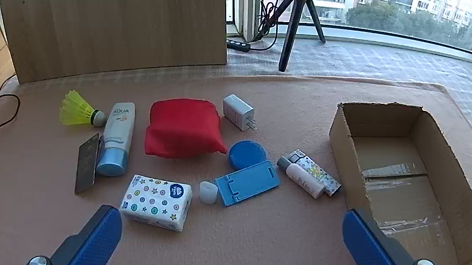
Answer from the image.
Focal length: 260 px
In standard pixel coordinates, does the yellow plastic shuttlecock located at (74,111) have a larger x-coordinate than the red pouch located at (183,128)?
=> no
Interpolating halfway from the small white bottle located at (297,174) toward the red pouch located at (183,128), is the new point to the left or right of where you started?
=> left
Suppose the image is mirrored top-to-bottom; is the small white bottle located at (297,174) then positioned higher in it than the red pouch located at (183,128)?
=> yes
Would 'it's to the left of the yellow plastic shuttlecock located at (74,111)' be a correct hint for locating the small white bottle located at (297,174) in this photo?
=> no
